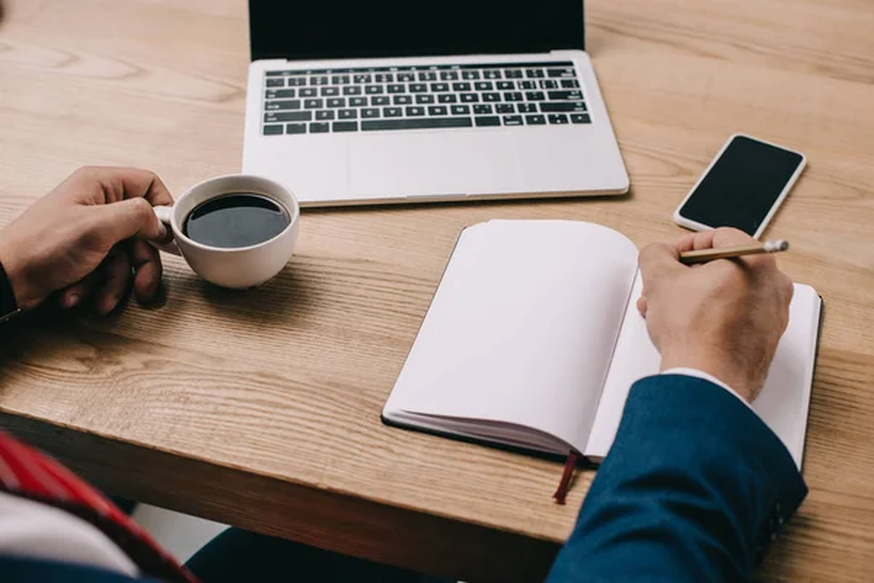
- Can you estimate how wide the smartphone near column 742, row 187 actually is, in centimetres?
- 7.0 cm.
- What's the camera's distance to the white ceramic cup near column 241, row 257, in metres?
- 0.865 m.
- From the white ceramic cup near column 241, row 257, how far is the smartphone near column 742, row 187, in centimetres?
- 40.2 cm.
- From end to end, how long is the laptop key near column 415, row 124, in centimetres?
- 9.1 cm.
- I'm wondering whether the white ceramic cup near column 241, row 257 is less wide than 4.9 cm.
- No.
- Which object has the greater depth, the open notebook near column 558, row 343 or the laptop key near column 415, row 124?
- The laptop key.
